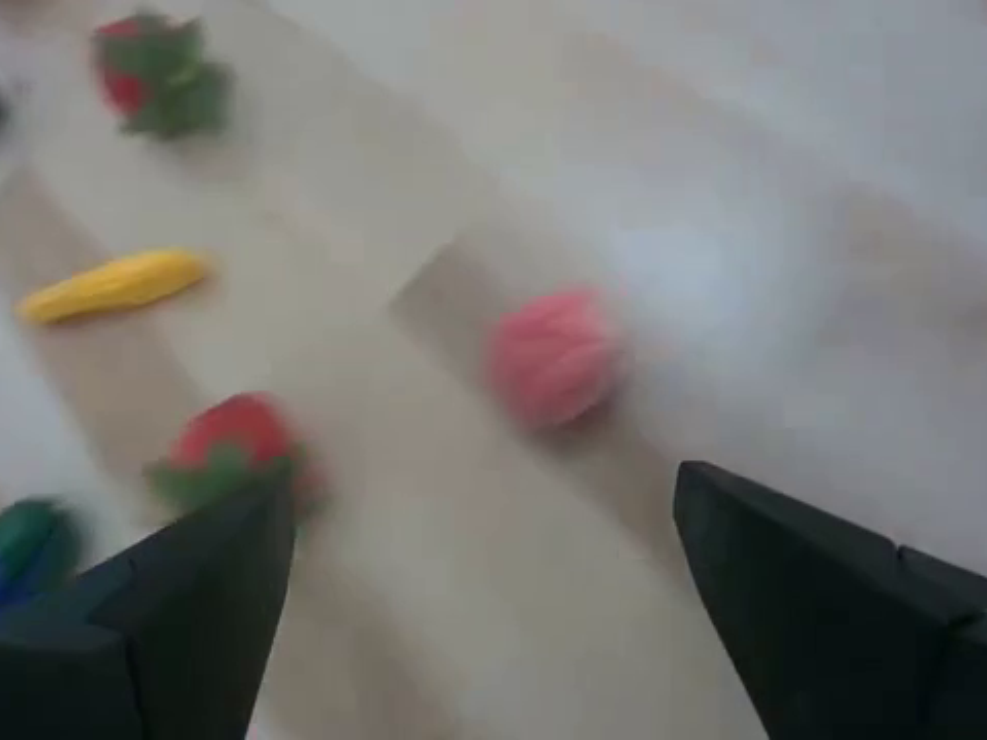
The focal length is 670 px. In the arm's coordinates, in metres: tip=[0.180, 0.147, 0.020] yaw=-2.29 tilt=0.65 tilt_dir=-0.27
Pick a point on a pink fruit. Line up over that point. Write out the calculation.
Pink fruit: pixel (550, 358)
Going straight down, the gripper lands at: (532, 498)
Offset right in the image ≈ 0.007 m
Offset up in the image ≈ 0.026 m
Image right, in the arm's axes = (cos(yaw), sin(yaw)) = (cos(-2.29), sin(-2.29)) = (-0.659, -0.752)
Image up, in the arm's axes = (-sin(yaw), cos(yaw)) = (0.752, -0.659)
Move = offset right * image right + offset up * image up = 0.007 * (-0.659, -0.752) + 0.026 * (0.752, -0.659) = (0.015, -0.022) m
Target = tip + move = (0.180, 0.147) + (0.015, -0.022) = (0.195, 0.125) m
Length of the move = sqrt(0.015^2 + (-0.022)^2) = 0.027 m
Already lined up (within 0.02 m)? 0.027 >= 0.02, so no
